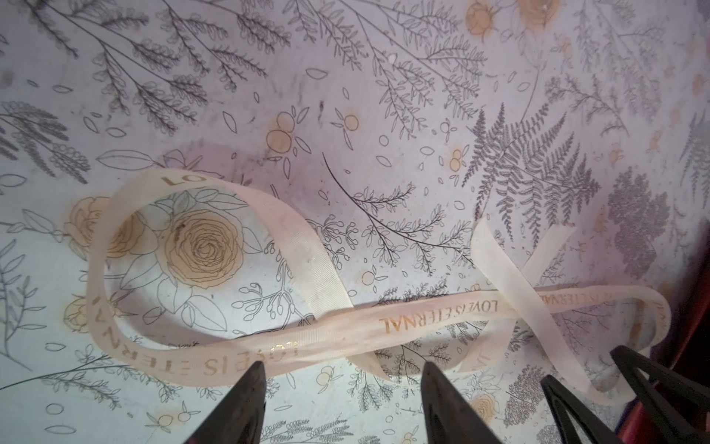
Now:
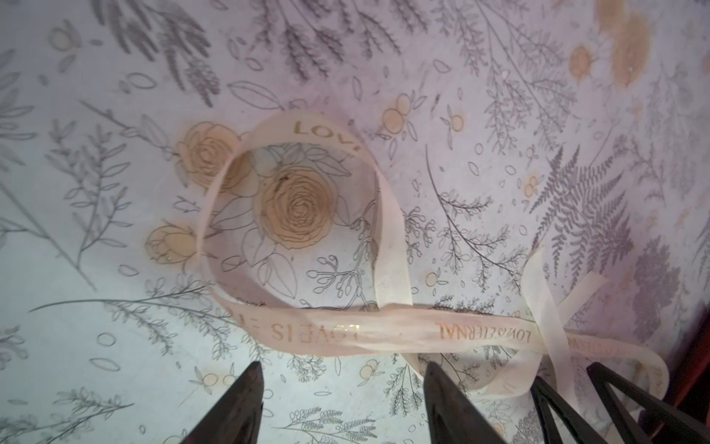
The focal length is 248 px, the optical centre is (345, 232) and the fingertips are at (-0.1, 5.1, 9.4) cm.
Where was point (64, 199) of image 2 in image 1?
out of view
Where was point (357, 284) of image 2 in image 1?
[287, 302]
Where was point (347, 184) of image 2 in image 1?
[248, 214]
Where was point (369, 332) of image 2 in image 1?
[309, 344]
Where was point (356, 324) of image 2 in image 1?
[293, 340]
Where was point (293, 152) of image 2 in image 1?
[182, 200]
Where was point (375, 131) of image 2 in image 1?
[263, 156]
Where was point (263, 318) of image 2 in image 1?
[195, 357]
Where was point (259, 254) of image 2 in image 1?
[177, 300]
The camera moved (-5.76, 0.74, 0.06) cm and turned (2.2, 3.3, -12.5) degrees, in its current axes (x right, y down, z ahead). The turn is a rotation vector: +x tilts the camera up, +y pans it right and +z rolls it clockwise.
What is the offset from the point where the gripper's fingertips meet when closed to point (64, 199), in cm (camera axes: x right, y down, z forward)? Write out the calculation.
Match in image 1: out of view, so can't triangulate
Estimated depth ≈ 9.3 cm
Right of the camera = (x − centre x) × depth / focal length = (64 − 345) × 9.3 / 248 = -10.5 cm
Down from the camera = (y − centre y) × depth / focal length = (199 − 232) × 9.3 / 248 = -1.2 cm
From the fingertips = (right, down, depth) − fingertips = (-10.5, -1.2, 9.3) − (-0.1, 5.1, 9.4) = (-10.4, -6.3, -0.1) cm
Between the fingers? no
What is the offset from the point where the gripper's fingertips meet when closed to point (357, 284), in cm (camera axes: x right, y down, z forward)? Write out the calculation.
Match in image 1: (287, 302)
Lens distortion: small
Without the rotation = (287, 302) rotated by (-2.2, -3.3, 12.5) degrees = (256, 297)
Parallax in x = 256 − 357 = -101 px
Pixels from centre = 256 − 345 = -89 px
Depth = (focal length × move right − pixels from centre × move ahead) / parallax = (248 × (-5.76) − (-89) × 0.06) / (-101) = (-1428.48 − (-5.34)) / (-101) = -1423.14 / (-101) = 14.1 cm
Right of the camera ≈ 0.7 cm
Down from the camera ≈ 2.8 cm
From the fingertips = (right, down, depth) − fingertips = (0.7, 2.8, 14.1) − (-0.1, 5.1, 9.4) = (0.8, -2.3, 4.7) cm
Between the fingers? no
